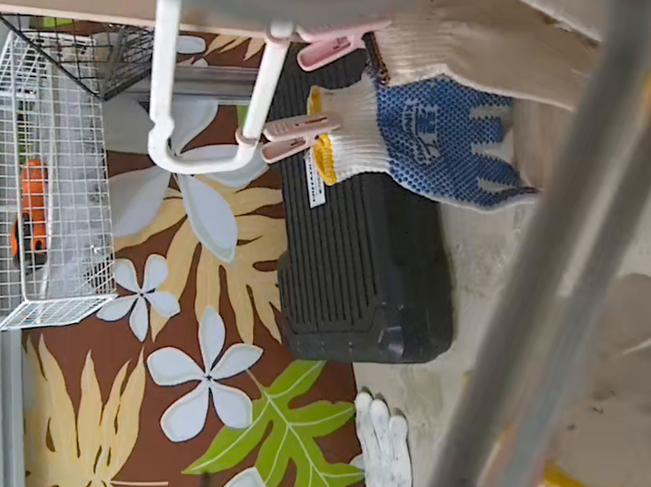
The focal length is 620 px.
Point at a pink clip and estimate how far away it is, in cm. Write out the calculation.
Location: (289, 135)
Endpoints: (263, 146), (336, 117)
Span in pixels = sqrt((336 - 263)^2 + (146 - 117)^2) = 79 px
Real span ≈ 5.5 cm
Distance = focal length * real span / span in pixels = 620 * 5.5 / 79 = 43.2 cm
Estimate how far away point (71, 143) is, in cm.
63.4
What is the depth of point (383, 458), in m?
0.732
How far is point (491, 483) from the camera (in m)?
0.118
